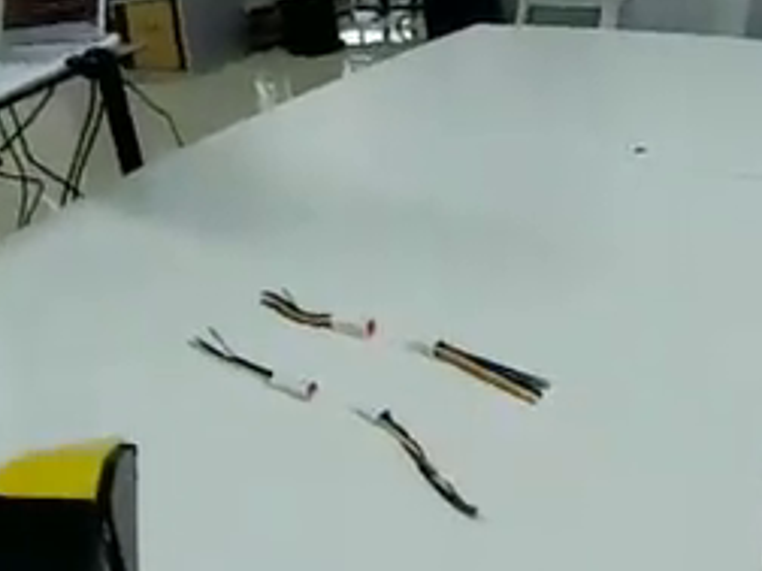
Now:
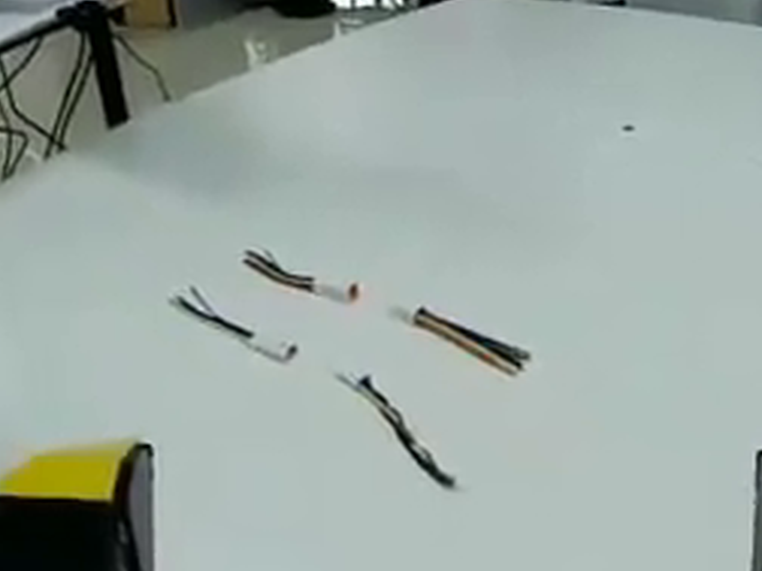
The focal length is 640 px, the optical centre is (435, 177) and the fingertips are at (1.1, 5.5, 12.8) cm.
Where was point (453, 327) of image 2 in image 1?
[471, 358]
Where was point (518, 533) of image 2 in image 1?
[538, 557]
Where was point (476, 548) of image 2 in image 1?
out of view
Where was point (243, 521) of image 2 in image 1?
[265, 555]
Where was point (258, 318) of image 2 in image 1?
[278, 357]
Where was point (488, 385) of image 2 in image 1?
[508, 413]
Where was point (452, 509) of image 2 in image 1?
[471, 537]
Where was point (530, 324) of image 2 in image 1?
[547, 348]
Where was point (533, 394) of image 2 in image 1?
[553, 420]
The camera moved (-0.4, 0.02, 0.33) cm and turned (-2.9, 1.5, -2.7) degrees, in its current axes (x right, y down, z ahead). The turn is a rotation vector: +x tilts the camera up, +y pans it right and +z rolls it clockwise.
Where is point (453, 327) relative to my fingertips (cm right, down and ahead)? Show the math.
In image 1: (471, 358)
Lens distortion: small
Corrected for the turn = (471, 358) rotated by (2.9, -1.5, 2.7) degrees = (446, 324)
Disparity in x = 446 - 453 = -7 px, too small to triangulate
Depth ≈ 33.8 cm
Right of the camera ≈ 0.9 cm
Down from the camera ≈ 8.1 cm
From the fingertips = (right, down, depth) - fingertips = (0.9, 8.1, 33.8) - (1.1, 5.5, 12.8) = (-0.2, 2.6, 21.0) cm
Between the fingers? no
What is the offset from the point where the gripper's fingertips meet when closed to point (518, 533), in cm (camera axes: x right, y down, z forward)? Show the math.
In image 1: (538, 557)
Lens distortion: too large to triangulate
Depth ≈ 22.1 cm
Right of the camera ≈ 3.2 cm
Down from the camera ≈ 13.9 cm
From the fingertips = (right, down, depth) - fingertips = (3.2, 13.9, 22.1) - (1.1, 5.5, 12.8) = (2.1, 8.4, 9.3) cm
Between the fingers? no
